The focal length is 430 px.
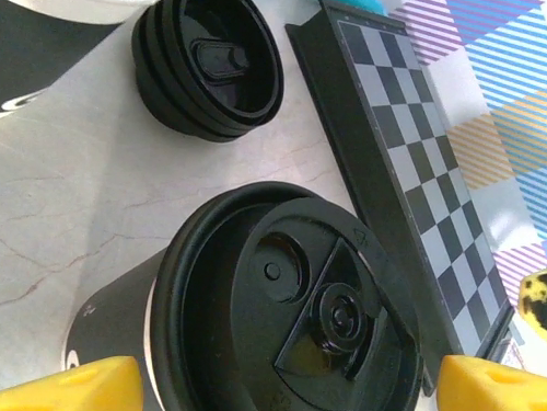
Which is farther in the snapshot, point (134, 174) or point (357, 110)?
point (357, 110)

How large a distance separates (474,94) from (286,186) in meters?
0.49

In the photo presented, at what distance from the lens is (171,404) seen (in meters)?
0.09

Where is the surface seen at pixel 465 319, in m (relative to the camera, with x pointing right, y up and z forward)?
(0.175, -0.103, 0.381)

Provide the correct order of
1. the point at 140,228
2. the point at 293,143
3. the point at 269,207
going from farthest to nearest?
1. the point at 293,143
2. the point at 140,228
3. the point at 269,207

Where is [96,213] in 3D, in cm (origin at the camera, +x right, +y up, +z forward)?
(-8.7, -0.4, 21.3)

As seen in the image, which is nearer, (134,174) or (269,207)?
(269,207)

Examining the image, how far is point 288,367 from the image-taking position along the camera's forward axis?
0.330 feet

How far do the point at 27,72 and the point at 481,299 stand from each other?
1.390 ft

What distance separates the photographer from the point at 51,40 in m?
0.14

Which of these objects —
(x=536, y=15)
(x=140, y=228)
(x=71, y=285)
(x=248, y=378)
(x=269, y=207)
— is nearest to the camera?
(x=248, y=378)

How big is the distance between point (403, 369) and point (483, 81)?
500mm

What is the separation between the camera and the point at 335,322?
0.369 ft

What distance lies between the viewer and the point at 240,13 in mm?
265

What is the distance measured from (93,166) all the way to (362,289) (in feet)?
0.51

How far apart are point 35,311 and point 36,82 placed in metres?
0.09

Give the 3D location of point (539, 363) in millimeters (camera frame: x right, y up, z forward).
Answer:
(355, -210, 551)

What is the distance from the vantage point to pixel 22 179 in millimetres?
193

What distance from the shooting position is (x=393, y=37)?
45.5 centimetres

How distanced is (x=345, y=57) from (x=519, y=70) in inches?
10.72

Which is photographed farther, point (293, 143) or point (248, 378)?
point (293, 143)

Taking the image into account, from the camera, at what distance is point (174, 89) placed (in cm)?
22.4

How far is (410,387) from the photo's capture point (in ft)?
0.41
